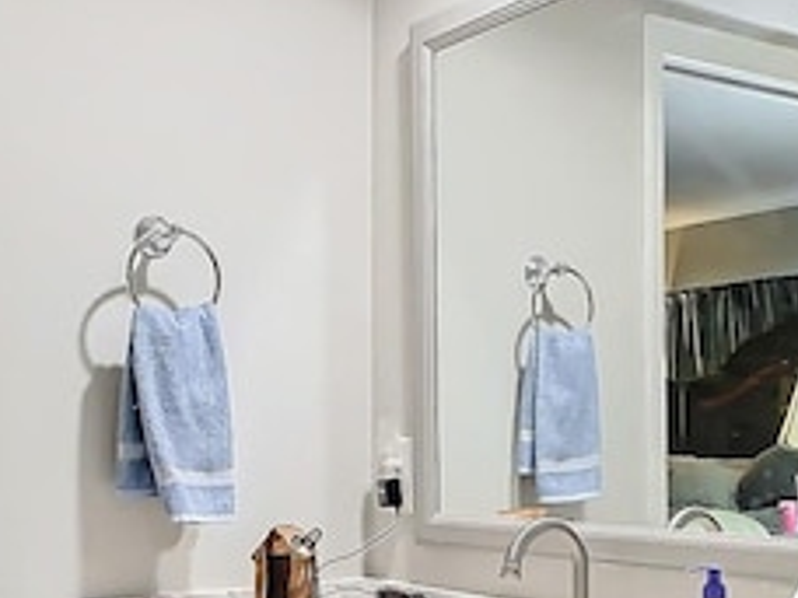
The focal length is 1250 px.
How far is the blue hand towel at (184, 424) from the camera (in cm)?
201.6
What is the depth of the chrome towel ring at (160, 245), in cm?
208.8
